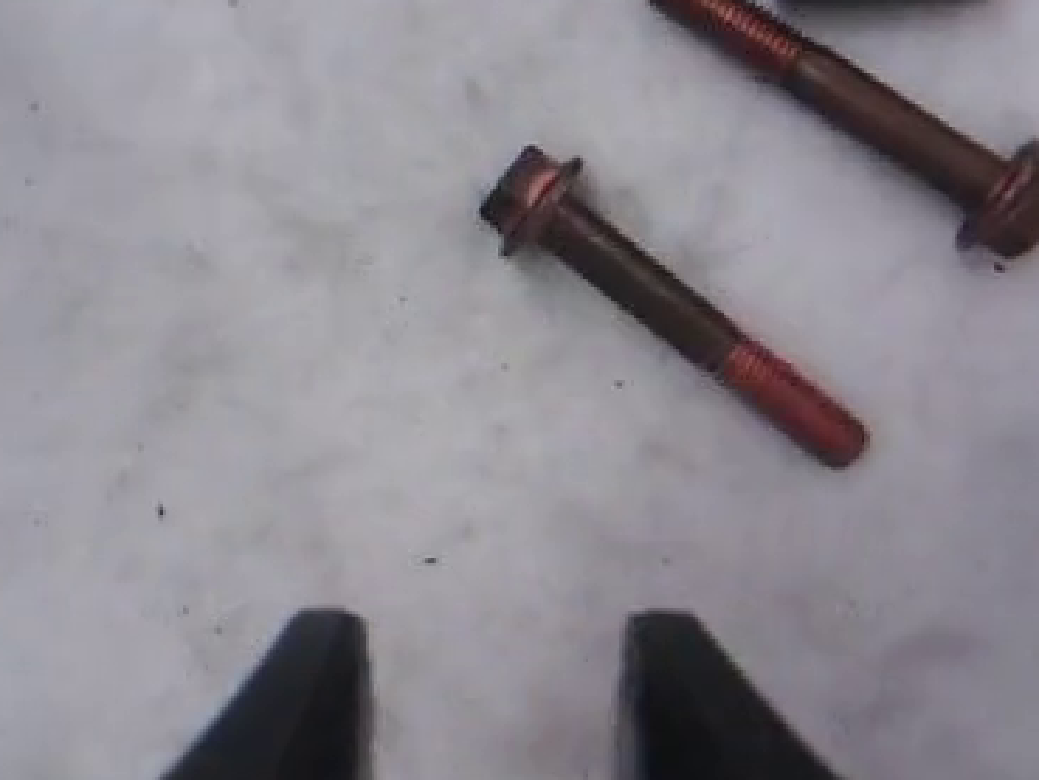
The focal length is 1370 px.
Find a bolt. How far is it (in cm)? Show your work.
Pixel: (533, 209)
Endpoints: (504, 172), (799, 445)
Apparent size = √((799 - 504)² + (445 - 172)²) = 402 px
Physical size ≈ 6.4 cm
Depth = focal length × physical size / apparent size = 1370 × 6.4 / 402 = 21.8 cm
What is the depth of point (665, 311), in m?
0.214
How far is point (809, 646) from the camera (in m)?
0.223
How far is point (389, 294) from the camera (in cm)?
22.2
